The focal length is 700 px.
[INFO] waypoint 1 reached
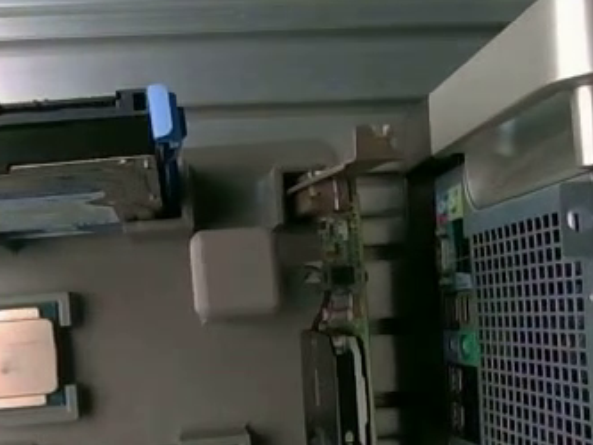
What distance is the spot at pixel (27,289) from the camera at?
34.6 cm
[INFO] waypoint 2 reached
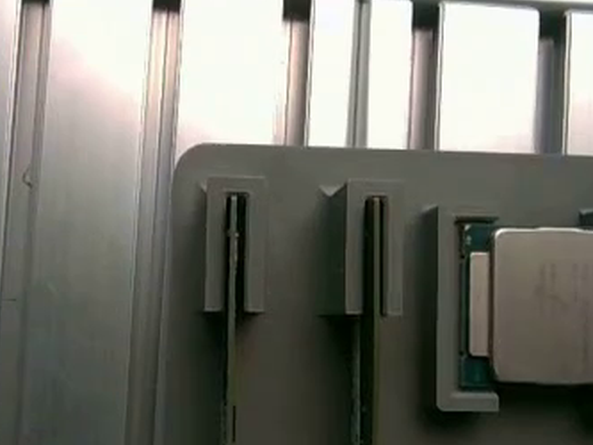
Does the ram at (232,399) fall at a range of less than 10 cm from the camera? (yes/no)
No
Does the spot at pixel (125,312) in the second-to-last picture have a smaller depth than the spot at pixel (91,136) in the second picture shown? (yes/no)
No
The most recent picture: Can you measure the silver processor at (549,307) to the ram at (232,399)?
9.0 cm
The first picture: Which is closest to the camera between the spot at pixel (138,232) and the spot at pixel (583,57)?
The spot at pixel (583,57)
